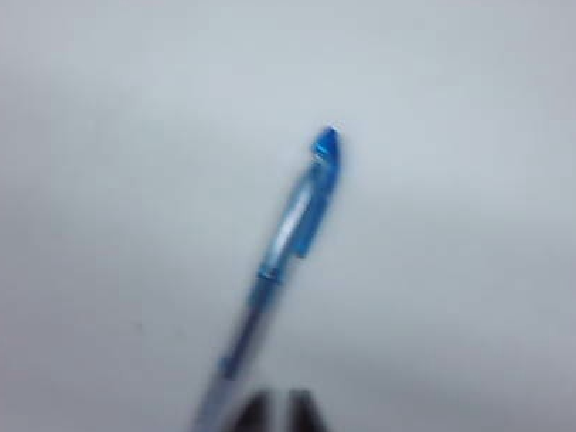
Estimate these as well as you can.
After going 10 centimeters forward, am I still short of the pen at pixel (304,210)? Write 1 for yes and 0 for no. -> 1
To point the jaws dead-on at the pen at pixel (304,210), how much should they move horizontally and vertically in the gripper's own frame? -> left by 0.5 centimeters / down by 7.9 centimeters
